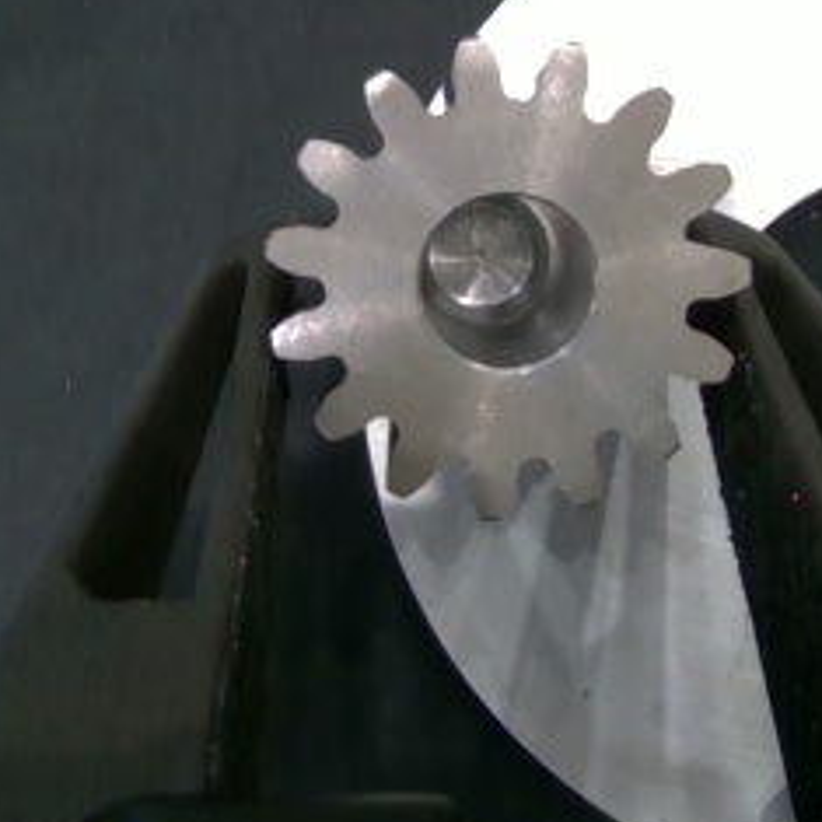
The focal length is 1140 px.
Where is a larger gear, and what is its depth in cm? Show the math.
Pixel: (508, 267)
Edges: (359, 428), (666, 122)
Apparent size = sqrt((666 - 359)**2 + (428 - 122)**2) = 433 px
Actual size ~ 3.8 cm
Distance from the camera = focal length * actual size / apparent size = 1140 * 3.8 / 433 = 10.0 cm
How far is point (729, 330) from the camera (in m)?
0.101
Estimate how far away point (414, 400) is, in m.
0.100
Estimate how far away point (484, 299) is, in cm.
10.7
